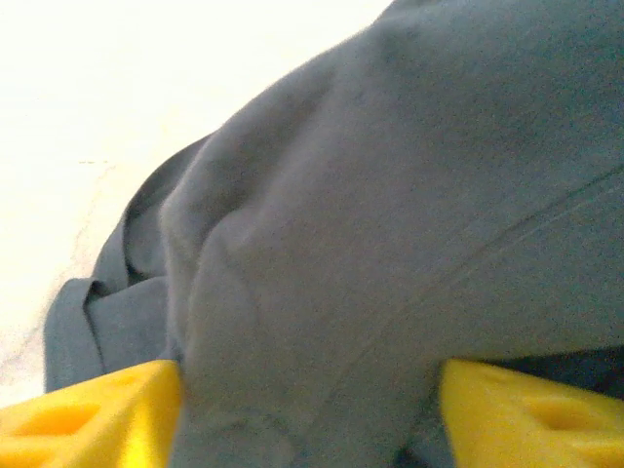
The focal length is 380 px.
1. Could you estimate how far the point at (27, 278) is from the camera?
23 cm
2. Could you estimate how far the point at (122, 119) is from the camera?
27 cm
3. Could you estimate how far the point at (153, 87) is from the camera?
28 cm
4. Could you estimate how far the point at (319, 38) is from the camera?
33 cm
